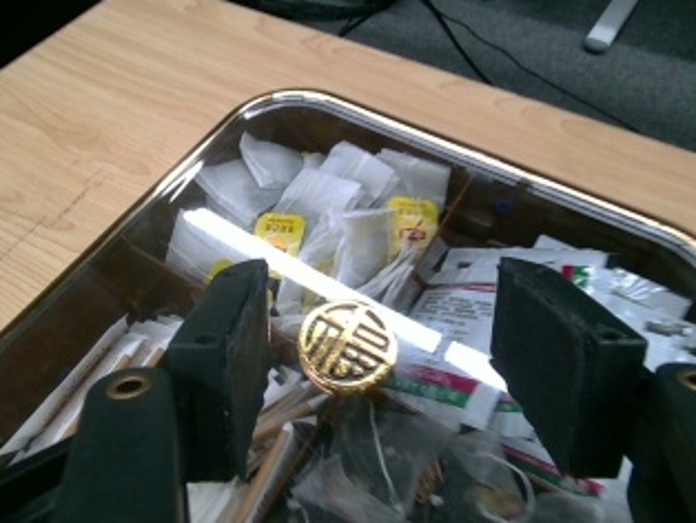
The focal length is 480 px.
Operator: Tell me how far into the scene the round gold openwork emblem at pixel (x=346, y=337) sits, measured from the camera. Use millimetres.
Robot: In this image, the depth of the round gold openwork emblem at pixel (x=346, y=337) is roughly 162mm.
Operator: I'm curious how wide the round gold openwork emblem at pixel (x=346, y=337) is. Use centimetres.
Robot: The physical width of the round gold openwork emblem at pixel (x=346, y=337) comes out to 3.2cm.
